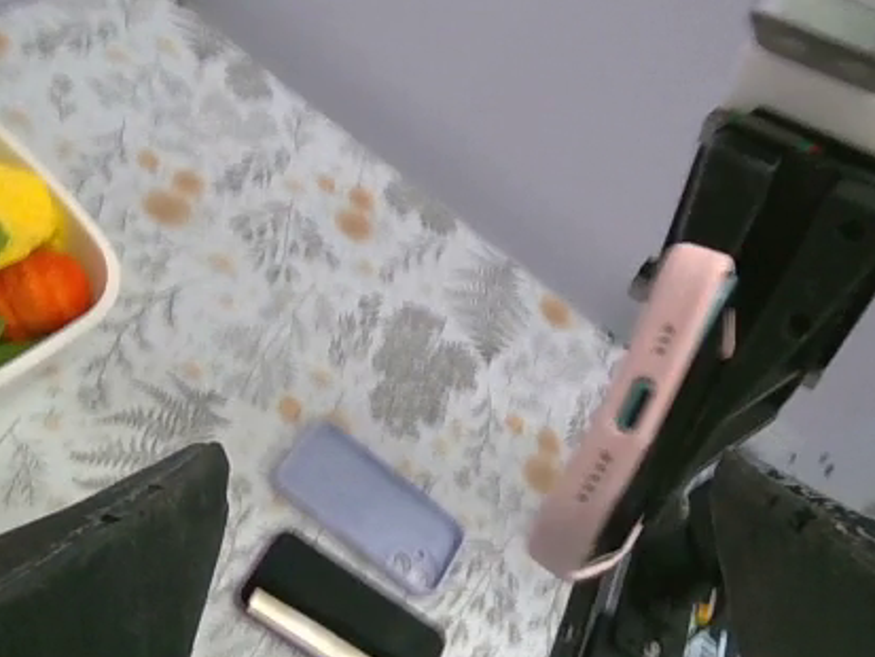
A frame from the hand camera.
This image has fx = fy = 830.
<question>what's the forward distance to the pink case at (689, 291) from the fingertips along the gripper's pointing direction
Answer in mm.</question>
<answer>Close to 37 mm.</answer>
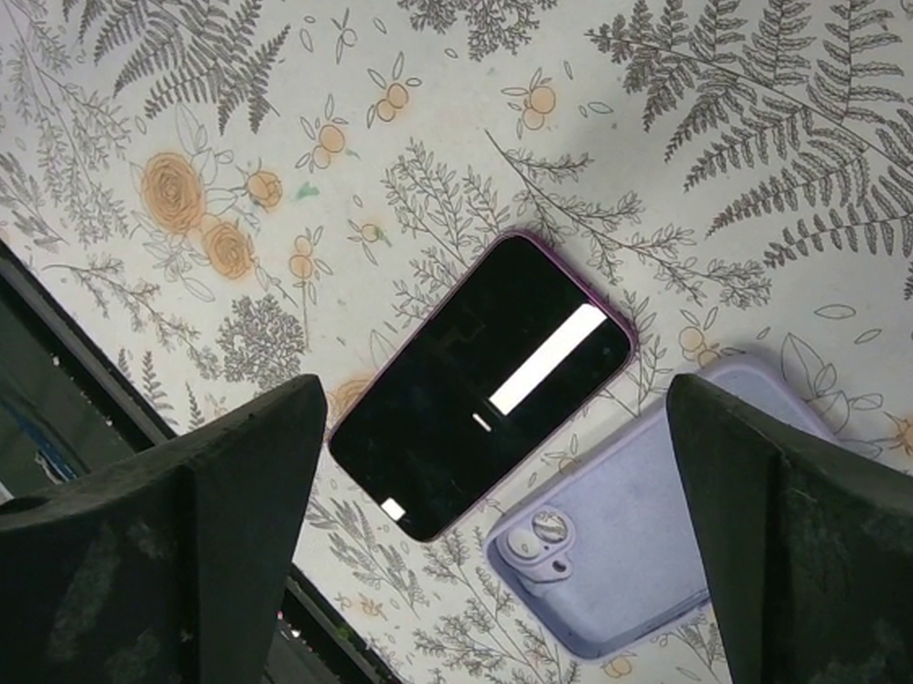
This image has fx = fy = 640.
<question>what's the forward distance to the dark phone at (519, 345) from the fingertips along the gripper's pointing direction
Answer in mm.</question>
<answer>Close to 74 mm.</answer>
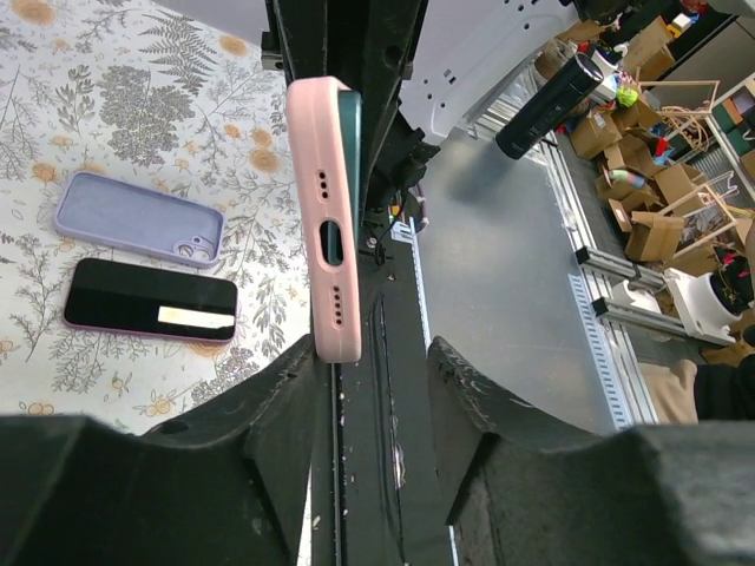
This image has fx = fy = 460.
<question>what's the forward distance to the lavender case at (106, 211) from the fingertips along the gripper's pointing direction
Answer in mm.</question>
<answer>Close to 269 mm.</answer>
